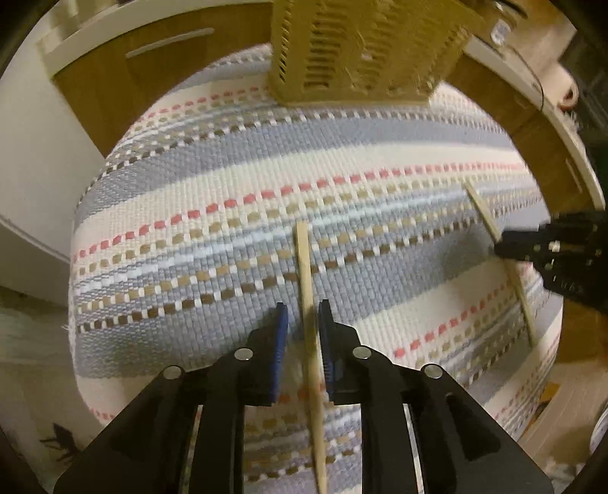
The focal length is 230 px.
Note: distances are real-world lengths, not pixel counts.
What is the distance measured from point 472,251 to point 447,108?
202mm

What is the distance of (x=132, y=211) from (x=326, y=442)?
20.6 cm

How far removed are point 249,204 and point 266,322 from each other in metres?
0.07

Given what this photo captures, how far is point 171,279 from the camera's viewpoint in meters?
0.13

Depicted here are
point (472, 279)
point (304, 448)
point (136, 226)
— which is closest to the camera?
point (304, 448)

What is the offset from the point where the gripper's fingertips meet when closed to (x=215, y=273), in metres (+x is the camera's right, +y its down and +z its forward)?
(-0.052, -0.022, 0.001)

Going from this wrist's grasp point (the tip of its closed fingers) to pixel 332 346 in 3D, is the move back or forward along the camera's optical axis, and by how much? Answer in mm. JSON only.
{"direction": "back", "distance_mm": 47}

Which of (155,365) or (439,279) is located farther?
(439,279)

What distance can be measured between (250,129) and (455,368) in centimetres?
24.4

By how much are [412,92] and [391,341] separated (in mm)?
238

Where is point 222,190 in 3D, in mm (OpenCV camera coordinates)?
(-55, -42, 147)

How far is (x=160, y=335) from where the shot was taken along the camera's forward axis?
116mm

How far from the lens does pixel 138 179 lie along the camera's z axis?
14.1 centimetres

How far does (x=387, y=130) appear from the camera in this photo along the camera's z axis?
185 mm

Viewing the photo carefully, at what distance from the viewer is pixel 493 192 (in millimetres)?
190

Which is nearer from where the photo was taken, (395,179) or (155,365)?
(155,365)

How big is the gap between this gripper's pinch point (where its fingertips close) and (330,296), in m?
0.02

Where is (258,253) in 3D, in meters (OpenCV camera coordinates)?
(-0.027, 0.001, 0.139)

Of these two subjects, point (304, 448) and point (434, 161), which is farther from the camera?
point (434, 161)

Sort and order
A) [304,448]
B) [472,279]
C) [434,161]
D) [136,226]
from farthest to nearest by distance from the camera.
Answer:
[434,161], [472,279], [136,226], [304,448]

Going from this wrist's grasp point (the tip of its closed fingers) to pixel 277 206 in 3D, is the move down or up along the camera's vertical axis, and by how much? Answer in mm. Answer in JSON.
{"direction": "up", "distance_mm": 64}

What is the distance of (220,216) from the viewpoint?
0.14m

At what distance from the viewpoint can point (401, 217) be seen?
159 mm

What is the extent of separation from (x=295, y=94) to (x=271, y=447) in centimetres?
26.0

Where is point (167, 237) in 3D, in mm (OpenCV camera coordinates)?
(-89, -9, 133)

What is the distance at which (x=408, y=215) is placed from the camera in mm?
161

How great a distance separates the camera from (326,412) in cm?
11.7
